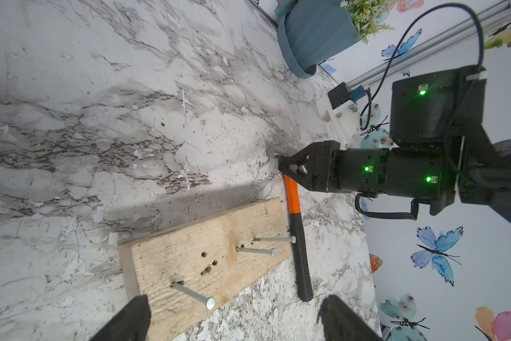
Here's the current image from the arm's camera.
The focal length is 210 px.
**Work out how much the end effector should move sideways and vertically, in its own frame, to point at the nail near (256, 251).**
right 1.0 in and down 2.6 in

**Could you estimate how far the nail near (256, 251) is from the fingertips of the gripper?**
4.8 in

